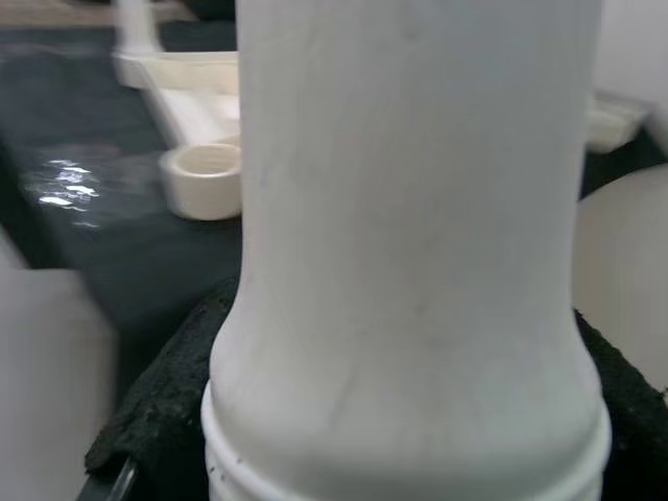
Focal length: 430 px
**Figure out whether the point at 203,100 or the point at 102,213 is nearer the camera. Format: JSON**
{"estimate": "point at 102,213"}

**Length of the straight line joining the point at 145,78 and the point at 136,163, in cm? Format: JSON**
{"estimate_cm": 19.0}

**Depth estimate for the point at 145,78, please. (Unit: cm) Format: JSON**
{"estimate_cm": 53.7}

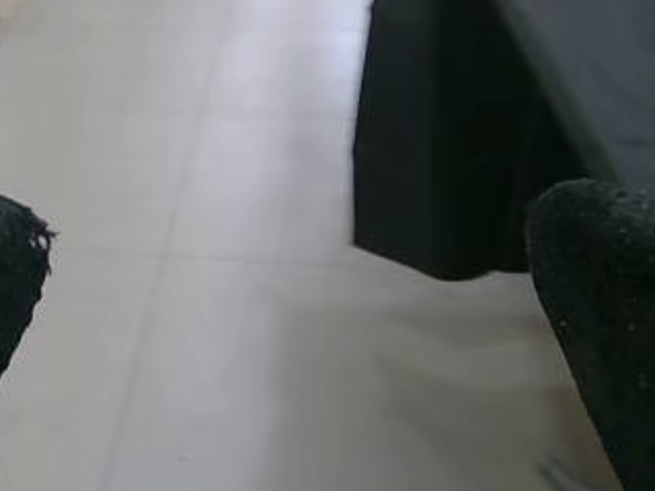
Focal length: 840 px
**Figure out whether the point at 606,202 or the point at 651,175 is nearer the camera. Format: JSON**
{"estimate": "point at 606,202"}

**Length of the straight line joining the point at 633,315 and the point at 421,93, in cm? Format: JSON**
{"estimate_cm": 85.0}

**Depth estimate for the point at 633,315, please. (Unit: cm) Format: JSON**
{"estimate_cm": 8.6}

